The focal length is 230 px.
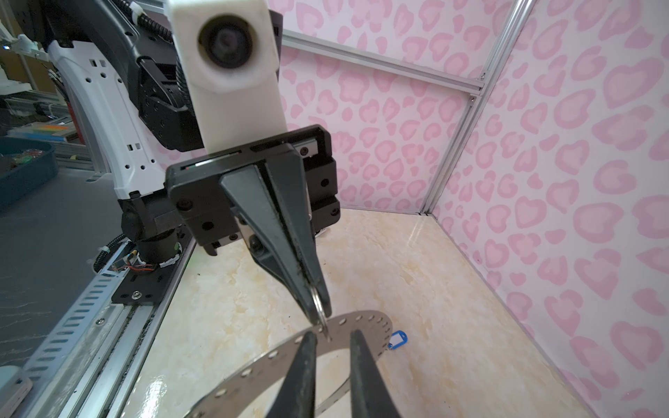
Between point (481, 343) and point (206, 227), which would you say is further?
point (481, 343)

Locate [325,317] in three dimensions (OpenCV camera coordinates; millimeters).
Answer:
(-3, 43, 100)

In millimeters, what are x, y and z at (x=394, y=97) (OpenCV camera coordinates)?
(182, -308, 687)

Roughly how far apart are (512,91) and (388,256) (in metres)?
0.526

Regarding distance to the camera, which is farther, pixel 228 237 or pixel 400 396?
pixel 400 396

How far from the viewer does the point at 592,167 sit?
0.450m

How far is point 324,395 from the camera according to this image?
1.115ft

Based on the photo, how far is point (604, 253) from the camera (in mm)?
422

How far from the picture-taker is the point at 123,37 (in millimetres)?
226

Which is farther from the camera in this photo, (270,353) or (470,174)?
(470,174)

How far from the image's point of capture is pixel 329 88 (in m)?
0.654

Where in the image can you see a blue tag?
(398,339)

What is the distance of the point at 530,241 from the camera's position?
543mm

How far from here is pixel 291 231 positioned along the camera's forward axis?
11.3cm

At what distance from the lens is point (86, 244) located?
45.2cm

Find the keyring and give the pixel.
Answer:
(365, 326)

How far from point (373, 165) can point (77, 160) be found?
86.4cm

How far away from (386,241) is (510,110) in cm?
46.2

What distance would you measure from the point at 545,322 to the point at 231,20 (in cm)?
70.5
